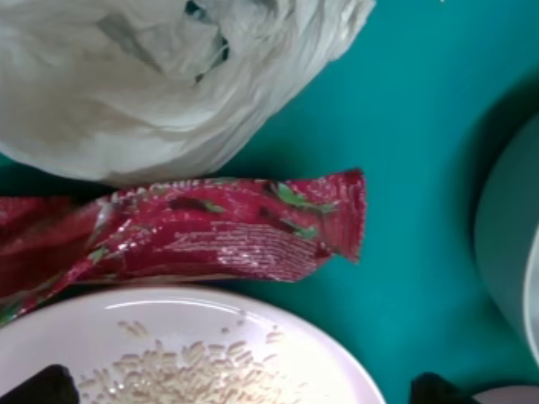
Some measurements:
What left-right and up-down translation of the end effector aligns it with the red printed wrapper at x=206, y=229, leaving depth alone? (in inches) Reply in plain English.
To line the gripper up with the red printed wrapper at x=206, y=229, it should move 0.4 inches to the left and 0.0 inches up.

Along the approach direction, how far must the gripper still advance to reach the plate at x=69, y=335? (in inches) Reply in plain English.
Moving straight along its axis, the tool tip reaches the level of the plate at x=69, y=335 after 2.5 inches.

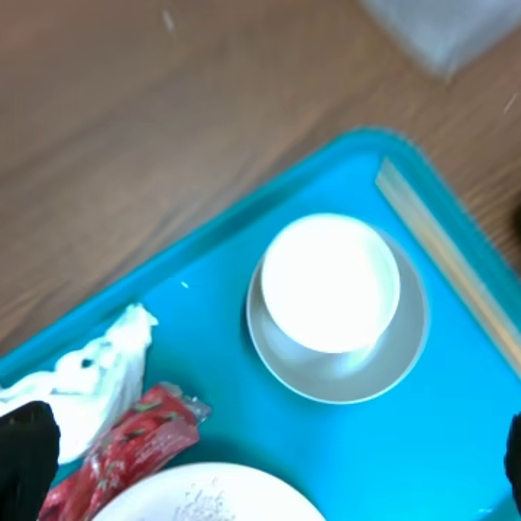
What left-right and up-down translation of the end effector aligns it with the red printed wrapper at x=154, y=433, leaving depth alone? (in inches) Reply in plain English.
To line the gripper up with the red printed wrapper at x=154, y=433, it should move 3.2 inches to the left and 6.1 inches down.

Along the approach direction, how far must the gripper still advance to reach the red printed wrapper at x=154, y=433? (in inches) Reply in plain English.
Moving straight along its axis, the tool tip reaches the level of the red printed wrapper at x=154, y=433 after 5.8 inches.

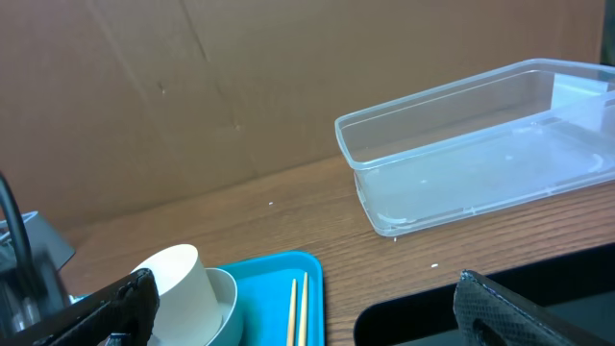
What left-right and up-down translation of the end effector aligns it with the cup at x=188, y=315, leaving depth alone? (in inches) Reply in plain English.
To line the gripper up with the cup at x=188, y=315, it should move 4.1 inches to the left and 6.4 inches down.

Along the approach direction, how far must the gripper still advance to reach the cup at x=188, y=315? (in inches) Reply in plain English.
Moving straight along its axis, the tool tip reaches the level of the cup at x=188, y=315 after 5.0 inches.

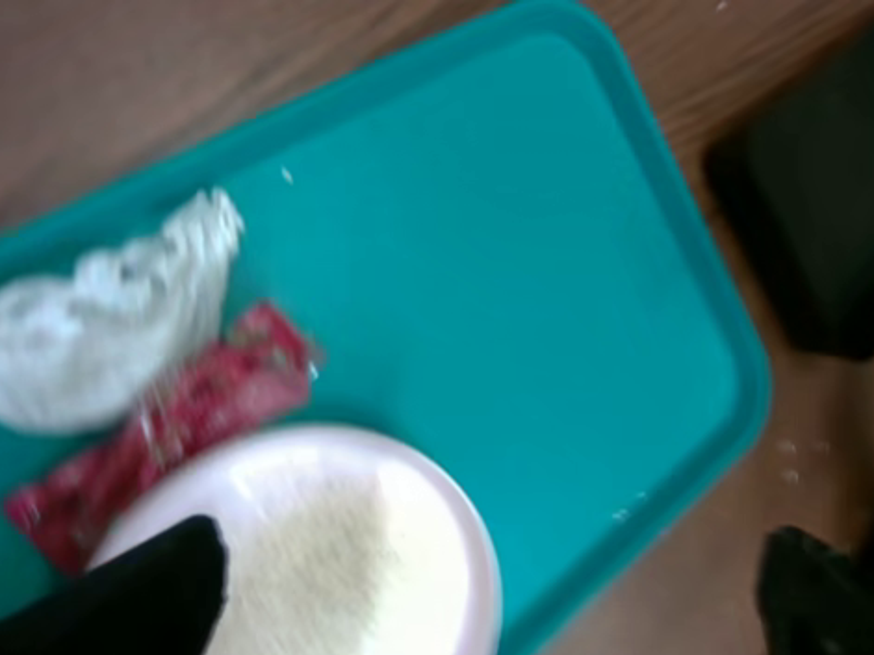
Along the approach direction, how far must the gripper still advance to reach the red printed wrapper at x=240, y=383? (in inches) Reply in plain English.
Moving straight along its axis, the tool tip reaches the level of the red printed wrapper at x=240, y=383 after 5.8 inches.

